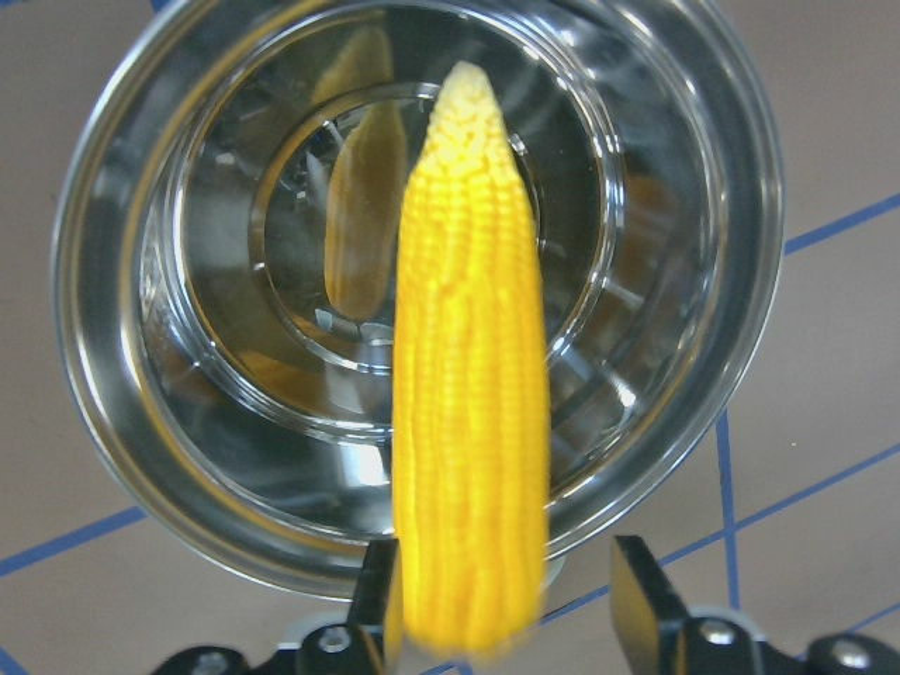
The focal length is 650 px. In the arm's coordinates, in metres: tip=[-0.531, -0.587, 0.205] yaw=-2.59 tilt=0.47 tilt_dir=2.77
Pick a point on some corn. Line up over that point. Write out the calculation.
Corn: pixel (470, 371)
Going straight down, the gripper lands at: (433, 429)
Gap right in the image ≈ 0.014 m
Gap up in the image ≈ 0.017 m
Image right, in the arm's axes = (cos(yaw), sin(yaw)) = (cos(-2.59), sin(-2.59)) = (-0.852, -0.524)
Image up, in the arm's axes = (-sin(yaw), cos(yaw)) = (0.524, -0.852)
Move = gap right × image right + gap up × image up = 0.014 × (-0.852, -0.524) + 0.017 × (0.524, -0.852) = (-0.003, -0.022) m
Target = tip + move = (-0.531, -0.587) + (-0.003, -0.022) = (-0.534, -0.609) m
Distance to move = √((-0.003)² + (-0.022)²) = 0.022 m
Lined up before moving (within 0.02 m)? 0.022 ≥ 0.02, so no
